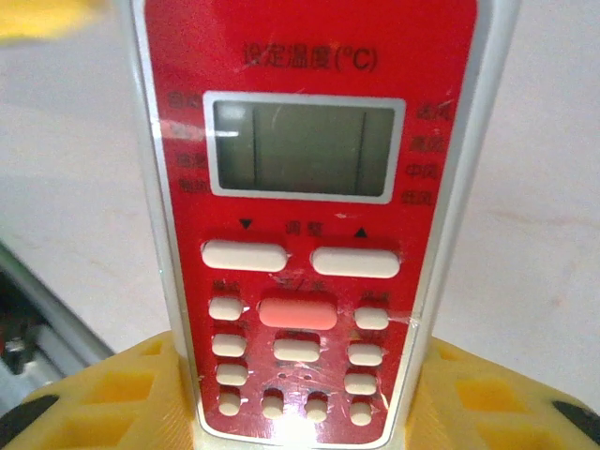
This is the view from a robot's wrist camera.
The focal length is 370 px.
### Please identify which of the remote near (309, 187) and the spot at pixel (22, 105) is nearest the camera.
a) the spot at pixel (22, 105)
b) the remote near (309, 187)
b

